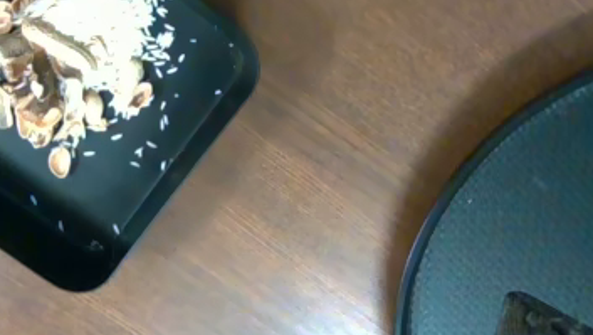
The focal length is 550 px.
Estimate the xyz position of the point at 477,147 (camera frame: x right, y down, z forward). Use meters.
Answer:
(0.109, -0.013, 0.346)

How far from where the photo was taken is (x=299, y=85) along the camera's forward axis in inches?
13.21

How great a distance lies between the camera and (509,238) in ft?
1.214

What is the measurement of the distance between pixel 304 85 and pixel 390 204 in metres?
0.096

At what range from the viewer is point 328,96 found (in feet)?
1.112

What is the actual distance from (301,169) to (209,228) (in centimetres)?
7.2

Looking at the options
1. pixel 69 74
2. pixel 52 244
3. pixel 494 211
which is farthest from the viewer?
pixel 494 211

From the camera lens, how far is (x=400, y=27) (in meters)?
0.331

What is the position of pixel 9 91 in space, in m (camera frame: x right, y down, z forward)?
(-0.176, -0.046, 0.315)

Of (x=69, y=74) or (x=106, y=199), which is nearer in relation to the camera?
(x=69, y=74)

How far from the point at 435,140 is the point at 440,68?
0.045 meters

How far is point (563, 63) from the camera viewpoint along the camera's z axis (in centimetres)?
34.4

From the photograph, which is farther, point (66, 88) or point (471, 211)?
point (471, 211)

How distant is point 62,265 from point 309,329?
0.170m

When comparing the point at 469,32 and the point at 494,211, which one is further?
the point at 494,211

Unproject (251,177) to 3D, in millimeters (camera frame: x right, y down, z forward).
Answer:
(-30, 6, 350)

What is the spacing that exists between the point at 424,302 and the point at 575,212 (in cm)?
11.1

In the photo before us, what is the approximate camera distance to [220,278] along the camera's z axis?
1.208 ft

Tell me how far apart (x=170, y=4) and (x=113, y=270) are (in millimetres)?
166

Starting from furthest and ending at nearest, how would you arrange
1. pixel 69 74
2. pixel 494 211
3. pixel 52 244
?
pixel 494 211 → pixel 52 244 → pixel 69 74

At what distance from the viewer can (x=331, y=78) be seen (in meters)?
0.336

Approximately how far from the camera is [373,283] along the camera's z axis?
377 mm

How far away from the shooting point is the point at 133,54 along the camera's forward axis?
12.48 inches
